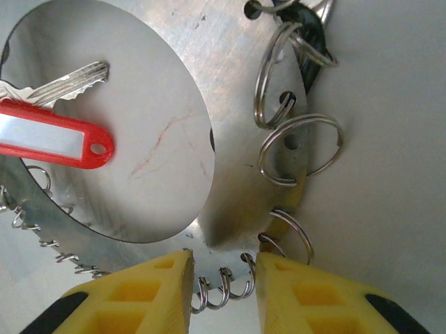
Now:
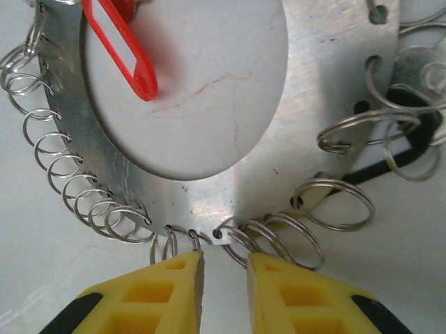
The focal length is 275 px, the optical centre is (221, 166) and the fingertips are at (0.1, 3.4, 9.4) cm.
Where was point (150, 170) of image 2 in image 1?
[150, 238]
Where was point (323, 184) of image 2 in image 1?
[293, 184]
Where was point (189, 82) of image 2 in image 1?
[147, 137]
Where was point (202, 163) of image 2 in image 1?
[188, 203]
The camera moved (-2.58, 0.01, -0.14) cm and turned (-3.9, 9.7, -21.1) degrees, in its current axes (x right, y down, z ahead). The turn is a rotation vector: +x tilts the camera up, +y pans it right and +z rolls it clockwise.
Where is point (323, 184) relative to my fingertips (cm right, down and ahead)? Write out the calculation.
Same point in image 1: (293, 184)
Lens distortion: small
With the camera's turn undone = (293, 184) rotated by (3.9, -9.7, 21.1) degrees = (238, 181)
Disparity in x = 238 - 323 = -85 px
Pixels from centre = 238 - 221 = 17 px
Depth = (focal length × move right - pixels from centre × move ahead) / disparity = (275 × (-2.58) - 17 × (-0.14)) / (-85) = (-709.5 - (-2.38)) / (-85) = -707.12 / (-85) = 8.3 cm
Right of the camera = (x - centre x) × depth / focal length = (323 - 221) × 8.3 / 275 = 3.1 cm
Down from the camera = (y - centre y) × depth / focal length = (184 - 166) × 8.3 / 275 = 0.5 cm
Offset = (right, down, depth) - fingertips = (3.1, 0.5, 8.3) - (0.1, 3.4, 9.4) = (3.0, -2.9, -1.1) cm
Between the fingers? no
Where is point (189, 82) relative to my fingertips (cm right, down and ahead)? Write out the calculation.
Same point in image 1: (147, 137)
Lens distortion: small
With the camera's turn undone = (147, 137) rotated by (3.9, -9.7, 21.1) degrees = (114, 80)
Disparity in x = 114 - 189 = -75 px
Pixels from centre = 114 - 221 = -107 px
Depth = (focal length × move right - pixels from centre × move ahead) / disparity = (275 × (-2.58) - (-107) × (-0.14)) / (-75) = (-709.5 - 14.98) / (-75) = -724.48 / (-75) = 9.7 cm
Right of the camera = (x - centre x) × depth / focal length = (189 - 221) × 9.7 / 275 = -1.1 cm
Down from the camera = (y - centre y) × depth / focal length = (82 - 166) × 9.7 / 275 = -3.0 cm
Offset = (right, down, depth) - fingertips = (-1.1, -3.0, 9.7) - (0.1, 3.4, 9.4) = (-1.2, -6.4, 0.3) cm
Between the fingers? no
